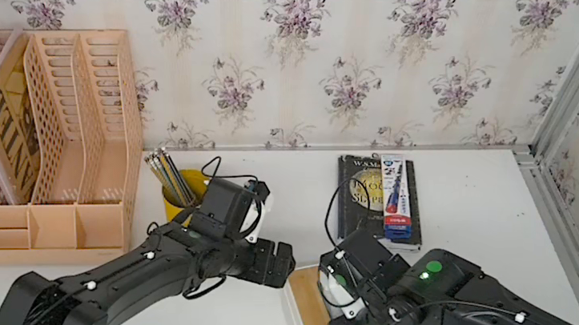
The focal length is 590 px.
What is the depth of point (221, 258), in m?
0.731
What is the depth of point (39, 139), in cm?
106.8
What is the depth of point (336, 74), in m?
1.148
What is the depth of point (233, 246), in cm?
80.3
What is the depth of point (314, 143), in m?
1.259
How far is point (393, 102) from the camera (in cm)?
119.8
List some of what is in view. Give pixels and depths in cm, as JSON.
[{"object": "white blue pencil box", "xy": [396, 175], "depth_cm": 114.4}, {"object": "pencils in yellow bucket", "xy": [167, 174], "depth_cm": 98.8}, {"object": "beige plastic desk organizer", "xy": [62, 109], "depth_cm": 117.0}, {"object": "brown lettered magazine", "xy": [6, 99], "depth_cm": 95.4}]
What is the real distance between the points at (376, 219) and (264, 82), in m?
0.349
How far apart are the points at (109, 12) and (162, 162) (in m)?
0.304
